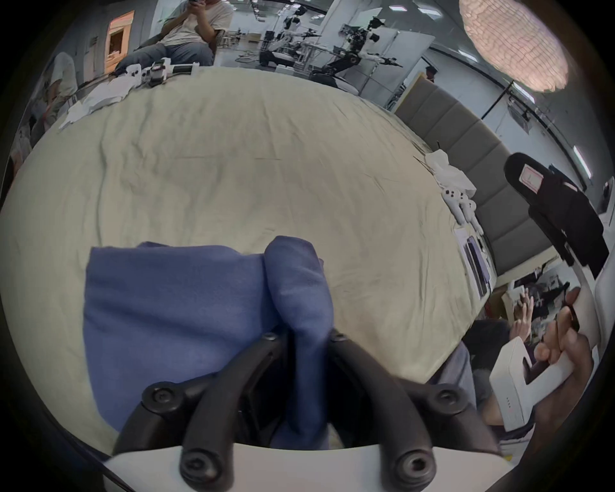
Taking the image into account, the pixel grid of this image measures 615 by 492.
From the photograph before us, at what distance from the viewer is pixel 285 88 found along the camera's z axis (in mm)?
463

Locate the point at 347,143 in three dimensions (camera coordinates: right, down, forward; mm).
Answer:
(91, -241, 373)

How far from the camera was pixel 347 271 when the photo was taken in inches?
8.34

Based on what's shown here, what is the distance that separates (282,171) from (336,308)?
19.8cm

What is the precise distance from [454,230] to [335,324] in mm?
474

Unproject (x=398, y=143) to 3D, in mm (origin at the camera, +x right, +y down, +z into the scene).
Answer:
(342, -389, 556)

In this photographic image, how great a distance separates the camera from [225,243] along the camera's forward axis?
0.17 metres

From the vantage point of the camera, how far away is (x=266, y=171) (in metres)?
0.24

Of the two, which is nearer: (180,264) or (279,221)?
(180,264)

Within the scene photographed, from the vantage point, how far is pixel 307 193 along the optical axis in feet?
0.80

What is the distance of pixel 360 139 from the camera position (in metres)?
0.41

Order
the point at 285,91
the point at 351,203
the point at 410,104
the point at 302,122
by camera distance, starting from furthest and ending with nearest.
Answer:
the point at 410,104, the point at 285,91, the point at 302,122, the point at 351,203

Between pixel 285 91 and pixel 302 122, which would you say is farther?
pixel 285 91

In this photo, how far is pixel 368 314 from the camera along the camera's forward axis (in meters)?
0.20

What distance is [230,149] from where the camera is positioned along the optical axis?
233mm

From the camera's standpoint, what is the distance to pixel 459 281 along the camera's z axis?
31.4 centimetres

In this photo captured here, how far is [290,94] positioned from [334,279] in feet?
1.88

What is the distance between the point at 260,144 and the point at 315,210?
0.489ft

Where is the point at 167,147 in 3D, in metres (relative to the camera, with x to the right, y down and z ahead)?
(-0.213, -0.150, 0.192)

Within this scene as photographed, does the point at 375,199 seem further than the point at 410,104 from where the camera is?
No

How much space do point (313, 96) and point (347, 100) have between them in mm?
254

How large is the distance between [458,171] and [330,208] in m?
0.73

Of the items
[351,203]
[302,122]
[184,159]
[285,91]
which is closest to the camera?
[184,159]
